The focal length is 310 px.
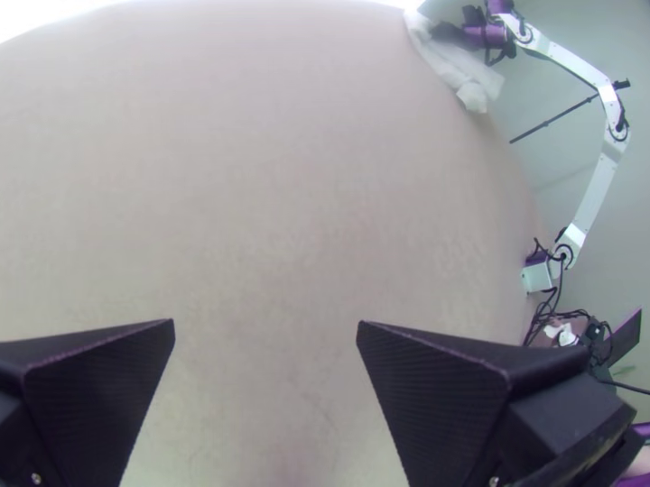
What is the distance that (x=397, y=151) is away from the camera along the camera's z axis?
0.396 m

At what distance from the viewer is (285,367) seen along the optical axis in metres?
0.244

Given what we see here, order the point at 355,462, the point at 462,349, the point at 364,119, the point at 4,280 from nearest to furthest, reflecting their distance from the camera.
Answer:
the point at 462,349 < the point at 4,280 < the point at 355,462 < the point at 364,119

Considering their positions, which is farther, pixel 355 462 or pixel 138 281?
pixel 355 462

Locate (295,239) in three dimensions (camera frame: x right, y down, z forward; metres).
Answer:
(-0.026, -0.004, 0.279)

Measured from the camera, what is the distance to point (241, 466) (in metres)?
0.200

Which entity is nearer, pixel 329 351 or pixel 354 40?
pixel 329 351

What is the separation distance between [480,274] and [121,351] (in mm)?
475

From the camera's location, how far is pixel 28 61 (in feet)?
0.553

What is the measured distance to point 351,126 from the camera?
362mm

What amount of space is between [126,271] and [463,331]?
1.306ft

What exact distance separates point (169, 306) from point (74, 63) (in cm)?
27.1

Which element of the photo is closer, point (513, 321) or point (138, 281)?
point (138, 281)

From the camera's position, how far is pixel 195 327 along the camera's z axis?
0.214 meters

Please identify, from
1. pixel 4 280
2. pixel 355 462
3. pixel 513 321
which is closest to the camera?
pixel 4 280

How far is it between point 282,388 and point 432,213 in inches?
11.41

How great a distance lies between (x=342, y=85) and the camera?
0.381 metres

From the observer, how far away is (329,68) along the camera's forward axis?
1.240 feet

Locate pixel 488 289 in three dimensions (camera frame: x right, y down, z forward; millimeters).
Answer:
(263, 69, 443)

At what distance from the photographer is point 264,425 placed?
220 millimetres

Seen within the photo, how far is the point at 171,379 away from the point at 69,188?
0.568ft

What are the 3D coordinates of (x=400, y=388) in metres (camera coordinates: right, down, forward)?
(0.024, 0.042, 0.084)

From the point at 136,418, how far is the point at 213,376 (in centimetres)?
15.5
